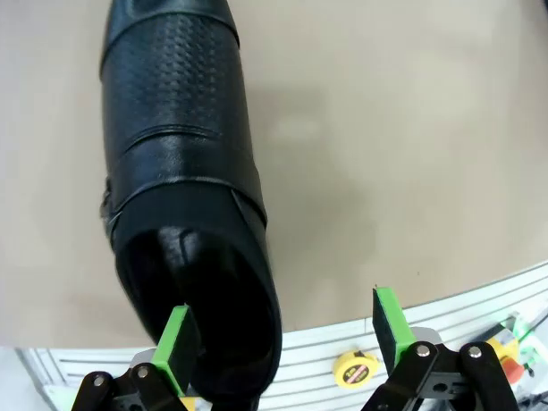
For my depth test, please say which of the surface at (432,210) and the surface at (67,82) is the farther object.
the surface at (432,210)
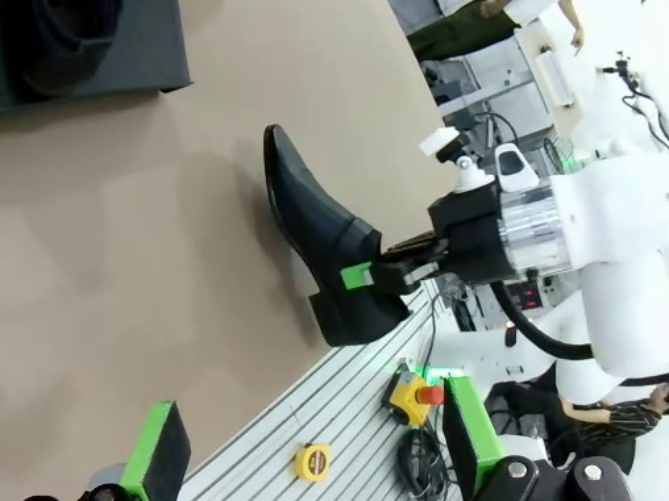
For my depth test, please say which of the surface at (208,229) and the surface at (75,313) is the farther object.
the surface at (208,229)
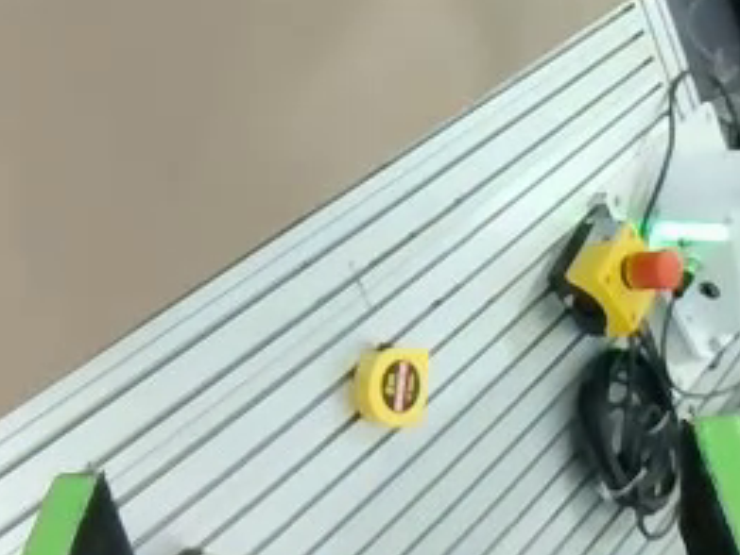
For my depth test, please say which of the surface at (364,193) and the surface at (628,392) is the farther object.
the surface at (628,392)
